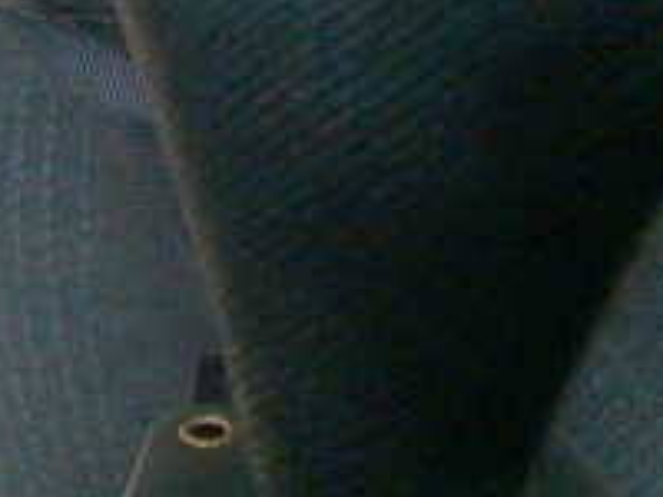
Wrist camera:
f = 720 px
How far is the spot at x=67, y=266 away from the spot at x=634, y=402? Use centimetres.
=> That's roughly 13.8 cm.
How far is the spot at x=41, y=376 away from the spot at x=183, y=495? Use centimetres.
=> That's roughly 9.2 cm.
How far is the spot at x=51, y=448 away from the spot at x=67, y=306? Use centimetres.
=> That's roughly 3.1 cm.
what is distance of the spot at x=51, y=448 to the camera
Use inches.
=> It's 5.7 in away.
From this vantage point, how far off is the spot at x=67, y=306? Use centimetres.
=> The spot at x=67, y=306 sits about 14.6 cm away.
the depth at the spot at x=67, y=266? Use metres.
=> Around 0.147 m.
